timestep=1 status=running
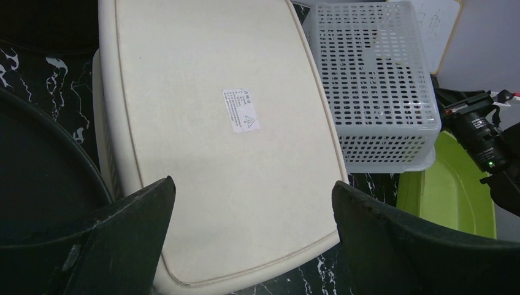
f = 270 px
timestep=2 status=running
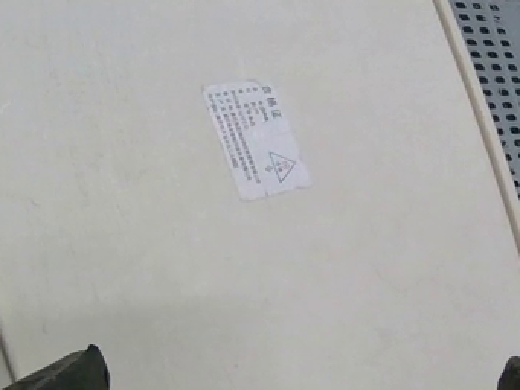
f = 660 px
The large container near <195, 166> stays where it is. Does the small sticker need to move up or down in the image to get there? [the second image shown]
Down
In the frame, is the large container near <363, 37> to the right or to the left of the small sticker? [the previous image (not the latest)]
Right
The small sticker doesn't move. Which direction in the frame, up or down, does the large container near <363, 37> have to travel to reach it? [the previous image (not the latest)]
Down
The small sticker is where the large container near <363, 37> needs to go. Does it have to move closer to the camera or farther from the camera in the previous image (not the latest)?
Closer
